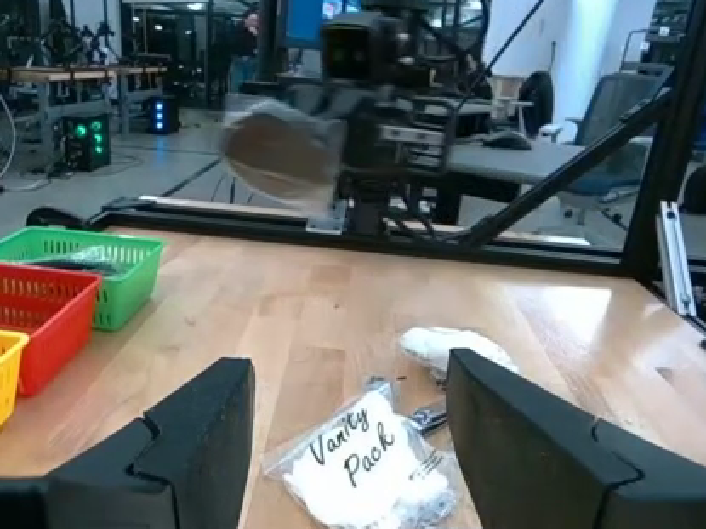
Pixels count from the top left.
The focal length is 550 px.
Pixel [438, 147] lies at roughly 421 mm from the camera.
Pixel [398, 346] lies at roughly 512 mm from the camera.
The estimated distance from pixel [688, 405] to pixel [361, 208] is 429 mm.
